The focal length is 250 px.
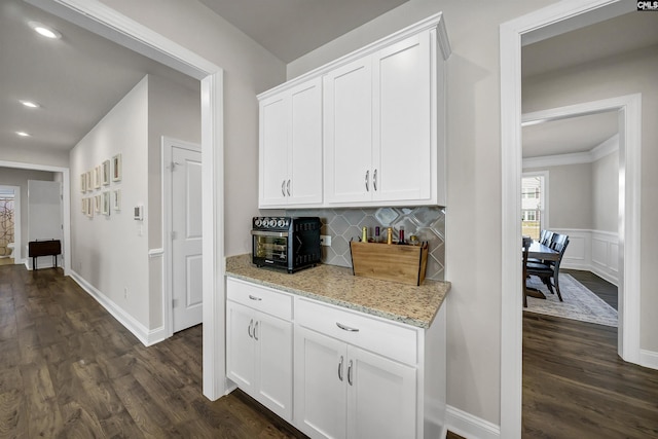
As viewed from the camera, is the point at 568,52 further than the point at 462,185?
Yes

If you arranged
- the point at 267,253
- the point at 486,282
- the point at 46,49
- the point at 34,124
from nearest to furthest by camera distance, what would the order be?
the point at 486,282
the point at 267,253
the point at 46,49
the point at 34,124

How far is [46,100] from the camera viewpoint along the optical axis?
314 cm

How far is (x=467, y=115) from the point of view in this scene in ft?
4.92

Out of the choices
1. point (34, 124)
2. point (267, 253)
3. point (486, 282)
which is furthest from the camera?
point (34, 124)

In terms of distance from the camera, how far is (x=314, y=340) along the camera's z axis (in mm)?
1343

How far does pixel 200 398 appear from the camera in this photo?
181 cm

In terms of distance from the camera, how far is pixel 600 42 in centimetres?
203

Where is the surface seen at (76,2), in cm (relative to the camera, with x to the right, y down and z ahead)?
(-121, -104, 118)

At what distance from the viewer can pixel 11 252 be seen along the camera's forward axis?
7.58 meters

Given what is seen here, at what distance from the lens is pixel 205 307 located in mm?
1836

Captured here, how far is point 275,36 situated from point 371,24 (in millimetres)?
785

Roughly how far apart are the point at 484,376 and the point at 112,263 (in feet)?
14.4

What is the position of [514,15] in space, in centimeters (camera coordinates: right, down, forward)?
(103, -113, 137)

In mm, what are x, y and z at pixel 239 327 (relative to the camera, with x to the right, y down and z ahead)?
(-634, 761, 1746)

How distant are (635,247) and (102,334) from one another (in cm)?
537

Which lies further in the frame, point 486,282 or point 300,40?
point 300,40

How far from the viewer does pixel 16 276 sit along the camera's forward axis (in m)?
5.45

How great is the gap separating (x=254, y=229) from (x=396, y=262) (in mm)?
1063

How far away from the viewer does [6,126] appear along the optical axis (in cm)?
395

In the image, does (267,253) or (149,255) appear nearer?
(267,253)

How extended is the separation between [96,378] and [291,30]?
3243mm

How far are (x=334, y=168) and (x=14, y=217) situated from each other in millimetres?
9859
